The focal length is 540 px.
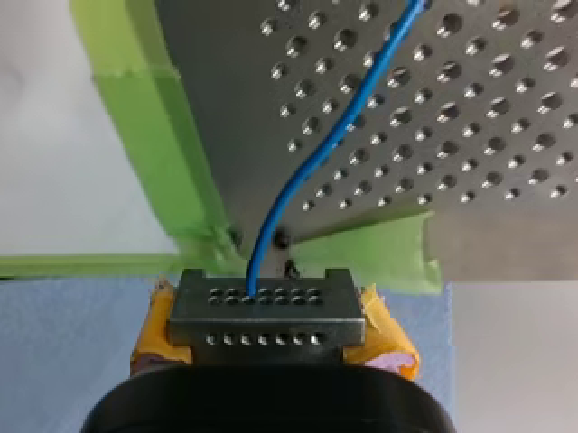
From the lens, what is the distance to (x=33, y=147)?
0.991 ft

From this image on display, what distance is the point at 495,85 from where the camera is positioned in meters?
0.238

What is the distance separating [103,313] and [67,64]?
215 mm

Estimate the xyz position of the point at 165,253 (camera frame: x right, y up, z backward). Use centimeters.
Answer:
(-8.2, -2.5, -35.6)

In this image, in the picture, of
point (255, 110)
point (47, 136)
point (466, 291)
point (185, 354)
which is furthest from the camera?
point (466, 291)

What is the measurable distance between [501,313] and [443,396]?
97 mm

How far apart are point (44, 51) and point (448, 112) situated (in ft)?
0.628

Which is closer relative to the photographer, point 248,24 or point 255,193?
point 248,24

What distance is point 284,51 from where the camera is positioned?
0.782ft

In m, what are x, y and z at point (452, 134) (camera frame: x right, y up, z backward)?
(0.075, 0.038, -0.258)

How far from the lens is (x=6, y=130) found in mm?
296

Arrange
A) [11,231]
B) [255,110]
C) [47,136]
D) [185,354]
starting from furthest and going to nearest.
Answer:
1. [11,231]
2. [47,136]
3. [255,110]
4. [185,354]

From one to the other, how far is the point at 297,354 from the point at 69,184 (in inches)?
9.88

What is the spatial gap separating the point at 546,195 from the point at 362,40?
12.3cm

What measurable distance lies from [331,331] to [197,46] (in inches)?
6.74

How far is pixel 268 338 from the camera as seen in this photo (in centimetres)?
11.2

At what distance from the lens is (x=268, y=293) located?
0.120 metres

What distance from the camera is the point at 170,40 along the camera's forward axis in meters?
0.242

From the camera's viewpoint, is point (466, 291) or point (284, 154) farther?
point (466, 291)

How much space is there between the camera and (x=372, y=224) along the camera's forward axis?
0.304 m

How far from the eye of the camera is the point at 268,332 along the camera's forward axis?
111 millimetres

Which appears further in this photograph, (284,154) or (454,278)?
(454,278)

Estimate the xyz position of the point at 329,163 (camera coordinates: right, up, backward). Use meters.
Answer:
(0.021, 0.027, -0.278)
